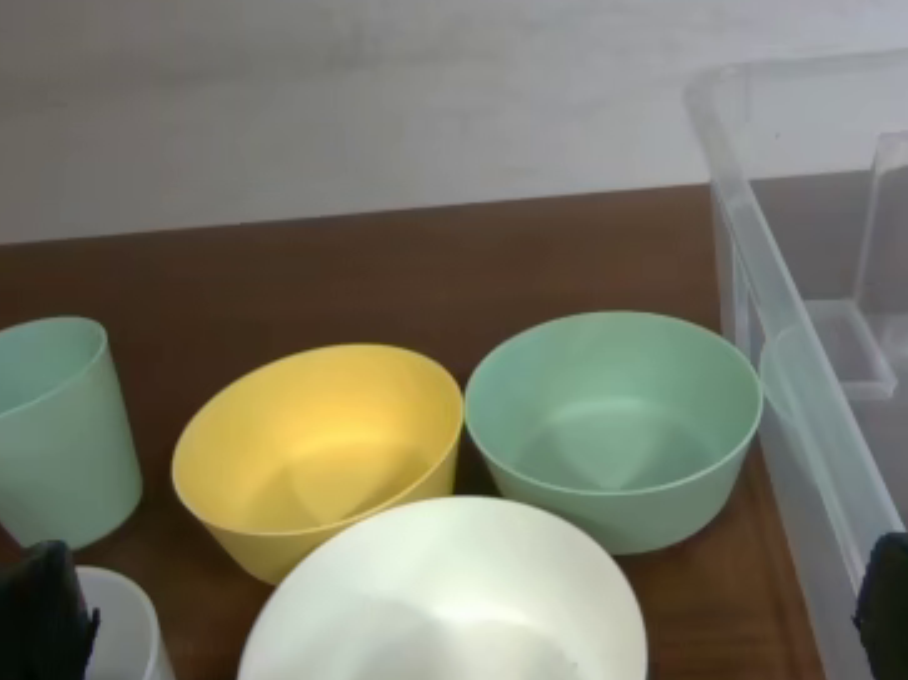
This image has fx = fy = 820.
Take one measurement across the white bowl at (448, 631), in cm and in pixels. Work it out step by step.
Actual span ≈ 11.8 cm
Edges: (258, 620), (641, 620)
Apparent span = 641 − 258 = 383 px
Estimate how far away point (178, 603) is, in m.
0.320
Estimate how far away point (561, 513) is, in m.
0.292
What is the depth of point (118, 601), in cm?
23.1
